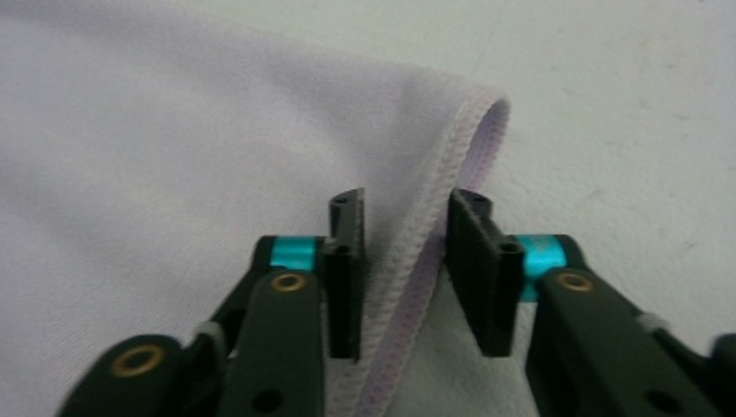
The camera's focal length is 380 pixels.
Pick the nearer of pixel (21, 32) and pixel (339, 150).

Pixel (339, 150)

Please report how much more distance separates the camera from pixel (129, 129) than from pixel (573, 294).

Approx. 7.5 centimetres

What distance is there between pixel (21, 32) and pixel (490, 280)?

Approx. 24.1 centimetres

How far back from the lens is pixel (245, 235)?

Approx. 10.5 centimetres

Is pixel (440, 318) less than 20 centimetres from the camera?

Yes

